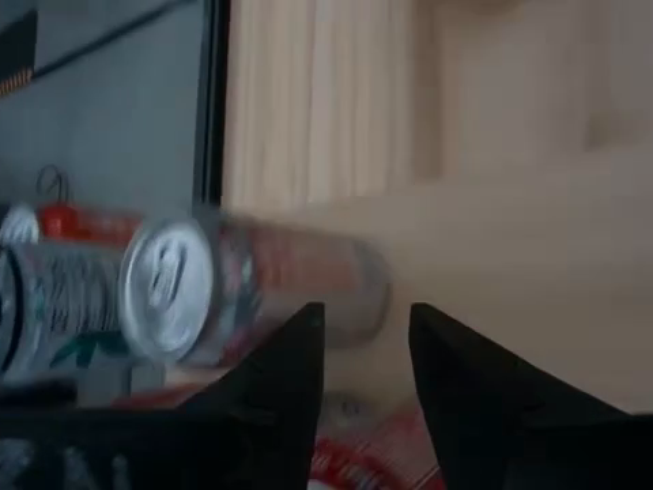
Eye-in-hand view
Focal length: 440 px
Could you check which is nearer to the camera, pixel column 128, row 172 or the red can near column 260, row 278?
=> the red can near column 260, row 278
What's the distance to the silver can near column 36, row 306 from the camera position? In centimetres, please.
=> 14.8 centimetres
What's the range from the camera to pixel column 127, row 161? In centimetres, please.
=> 217.1 centimetres
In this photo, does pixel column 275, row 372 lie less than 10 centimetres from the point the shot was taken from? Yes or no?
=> yes
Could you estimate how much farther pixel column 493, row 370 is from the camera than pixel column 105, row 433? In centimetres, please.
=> 3.6 centimetres
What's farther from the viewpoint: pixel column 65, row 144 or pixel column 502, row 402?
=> pixel column 65, row 144
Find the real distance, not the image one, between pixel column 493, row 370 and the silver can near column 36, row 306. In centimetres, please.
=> 14.7 centimetres
